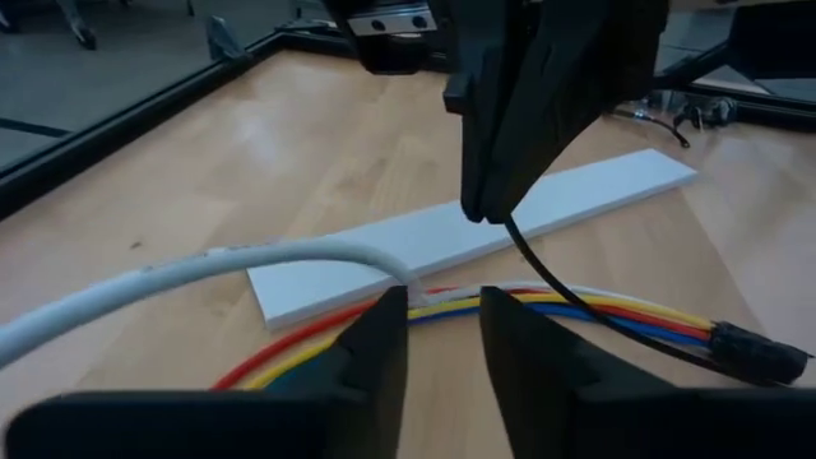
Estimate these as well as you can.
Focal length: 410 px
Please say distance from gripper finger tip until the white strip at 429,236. 16.6 centimetres
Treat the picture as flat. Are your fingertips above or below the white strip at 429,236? below
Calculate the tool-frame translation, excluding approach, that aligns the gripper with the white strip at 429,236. right 0.1 centimetres; down 4.0 centimetres
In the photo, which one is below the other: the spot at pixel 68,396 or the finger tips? the spot at pixel 68,396
